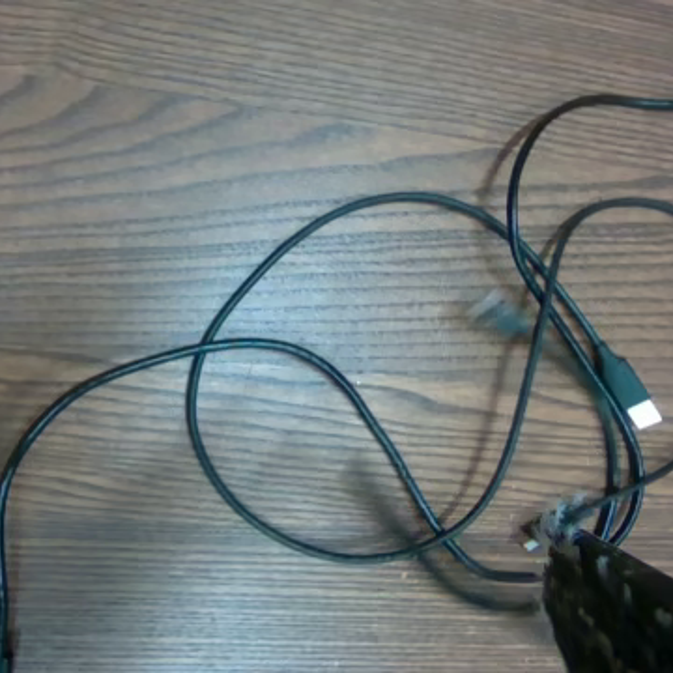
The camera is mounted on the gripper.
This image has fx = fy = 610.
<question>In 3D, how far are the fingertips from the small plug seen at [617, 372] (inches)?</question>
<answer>about 10.9 inches</answer>
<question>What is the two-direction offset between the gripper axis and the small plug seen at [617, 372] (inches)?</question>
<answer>right 7.1 inches, down 3.1 inches</answer>
